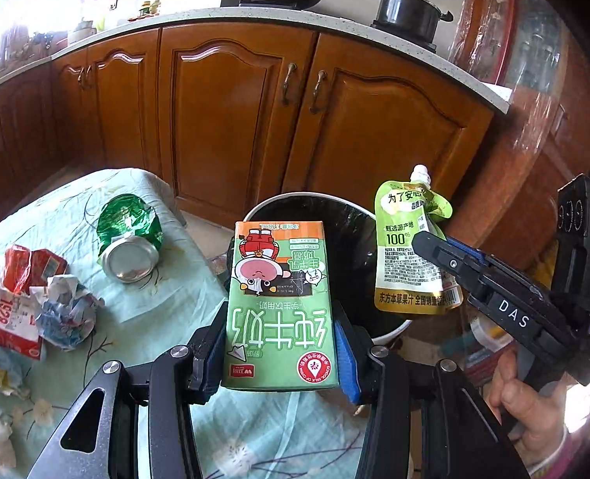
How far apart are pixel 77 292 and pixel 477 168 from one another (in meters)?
0.809

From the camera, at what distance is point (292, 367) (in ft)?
0.290

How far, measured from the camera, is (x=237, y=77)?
0.481 meters

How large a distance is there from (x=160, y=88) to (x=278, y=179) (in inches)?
18.41

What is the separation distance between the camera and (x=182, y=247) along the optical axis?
222 mm

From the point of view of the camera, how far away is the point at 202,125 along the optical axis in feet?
1.948

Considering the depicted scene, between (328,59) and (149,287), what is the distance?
532mm

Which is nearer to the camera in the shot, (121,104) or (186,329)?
(186,329)

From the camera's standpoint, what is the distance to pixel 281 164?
0.617m

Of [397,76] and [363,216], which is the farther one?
[397,76]

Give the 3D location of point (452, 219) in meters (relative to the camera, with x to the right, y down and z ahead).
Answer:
(0.471, -0.063, 0.607)

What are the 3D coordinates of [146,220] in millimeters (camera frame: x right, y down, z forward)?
(-138, -18, 194)

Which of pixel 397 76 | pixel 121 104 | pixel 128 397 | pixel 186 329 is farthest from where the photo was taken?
pixel 121 104

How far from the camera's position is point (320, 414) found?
14.4cm

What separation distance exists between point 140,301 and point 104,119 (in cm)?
93.7

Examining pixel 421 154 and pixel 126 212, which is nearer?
pixel 126 212

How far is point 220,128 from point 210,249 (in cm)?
40.9

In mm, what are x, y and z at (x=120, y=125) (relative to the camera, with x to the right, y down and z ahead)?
(-637, -432, 645)

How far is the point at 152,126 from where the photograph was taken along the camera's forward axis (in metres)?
0.626

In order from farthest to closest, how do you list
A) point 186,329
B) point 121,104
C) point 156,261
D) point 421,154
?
point 121,104
point 421,154
point 156,261
point 186,329

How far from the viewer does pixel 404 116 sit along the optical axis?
0.451 metres

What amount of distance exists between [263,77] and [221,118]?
166mm

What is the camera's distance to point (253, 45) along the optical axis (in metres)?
0.417
